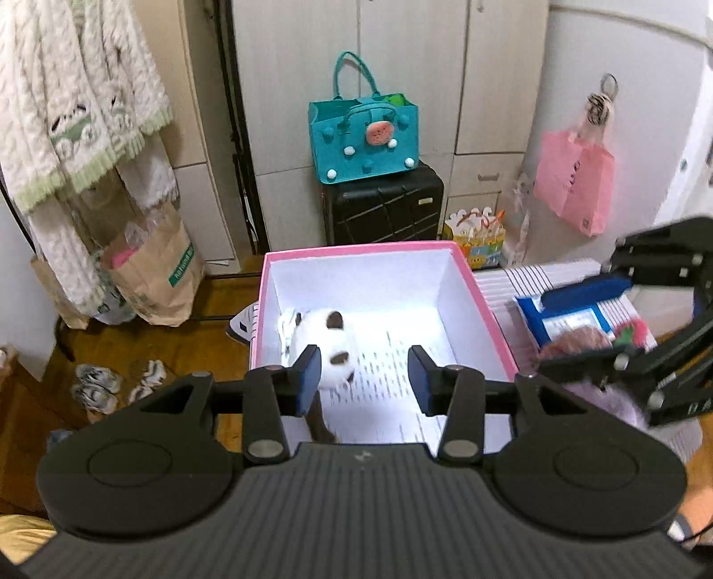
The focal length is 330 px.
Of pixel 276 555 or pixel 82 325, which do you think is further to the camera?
pixel 82 325

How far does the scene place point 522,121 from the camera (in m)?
1.097

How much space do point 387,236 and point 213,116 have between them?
2.501 ft

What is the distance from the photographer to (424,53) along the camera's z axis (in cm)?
86.1

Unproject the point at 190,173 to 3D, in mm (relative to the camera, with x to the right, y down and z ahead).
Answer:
(-613, -369, 1058)

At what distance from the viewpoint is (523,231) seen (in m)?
1.254

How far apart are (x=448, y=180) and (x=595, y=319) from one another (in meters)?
0.960

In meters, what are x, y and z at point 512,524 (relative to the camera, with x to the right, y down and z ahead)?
(0.023, 0.038, 0.036)

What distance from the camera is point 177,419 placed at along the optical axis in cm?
6.6

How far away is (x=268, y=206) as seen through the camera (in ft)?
3.654

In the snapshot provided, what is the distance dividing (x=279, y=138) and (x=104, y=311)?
85.5cm

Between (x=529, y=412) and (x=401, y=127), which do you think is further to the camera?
(x=401, y=127)

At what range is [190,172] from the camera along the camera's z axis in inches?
41.64

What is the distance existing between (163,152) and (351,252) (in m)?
0.978

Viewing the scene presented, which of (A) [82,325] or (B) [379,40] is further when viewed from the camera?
(A) [82,325]

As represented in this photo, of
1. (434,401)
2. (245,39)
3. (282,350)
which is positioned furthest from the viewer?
(245,39)

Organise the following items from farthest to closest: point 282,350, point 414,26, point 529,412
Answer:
point 414,26
point 282,350
point 529,412

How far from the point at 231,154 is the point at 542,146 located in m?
1.175

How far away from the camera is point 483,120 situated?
106.8cm

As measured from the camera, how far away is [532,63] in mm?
924

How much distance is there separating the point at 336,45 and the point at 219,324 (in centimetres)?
108.9

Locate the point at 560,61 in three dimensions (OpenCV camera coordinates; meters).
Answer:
(0.735, -0.781, 0.860)

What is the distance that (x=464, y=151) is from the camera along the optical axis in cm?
114.9
